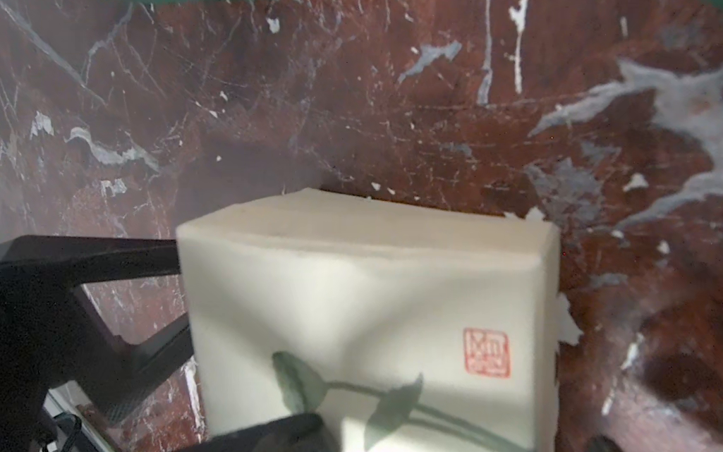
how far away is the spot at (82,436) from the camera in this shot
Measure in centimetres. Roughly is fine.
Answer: around 45 centimetres
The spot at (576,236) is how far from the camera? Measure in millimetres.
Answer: around 106 millimetres
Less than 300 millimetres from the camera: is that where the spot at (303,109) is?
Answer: yes
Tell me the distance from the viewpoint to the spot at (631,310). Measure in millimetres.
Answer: around 101 millimetres
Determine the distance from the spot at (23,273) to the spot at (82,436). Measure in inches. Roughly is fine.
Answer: around 14 inches
